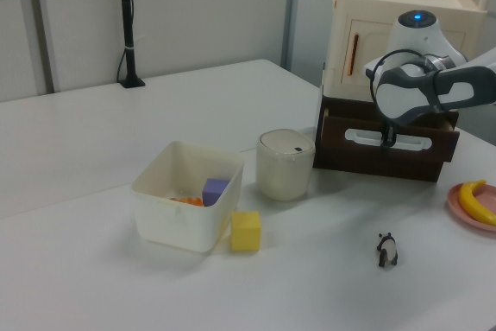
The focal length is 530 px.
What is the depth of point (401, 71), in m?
0.922
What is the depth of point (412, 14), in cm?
96.9
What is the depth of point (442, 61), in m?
0.932
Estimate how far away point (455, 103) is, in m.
0.824
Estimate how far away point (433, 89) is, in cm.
84.5
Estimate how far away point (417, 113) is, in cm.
90.6
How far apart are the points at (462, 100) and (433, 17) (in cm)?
22.7
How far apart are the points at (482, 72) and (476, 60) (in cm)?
3.0
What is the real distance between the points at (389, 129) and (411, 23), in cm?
25.9
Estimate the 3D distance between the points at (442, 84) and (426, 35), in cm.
15.9
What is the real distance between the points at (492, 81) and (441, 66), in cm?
17.6
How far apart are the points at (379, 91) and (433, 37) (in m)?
0.136
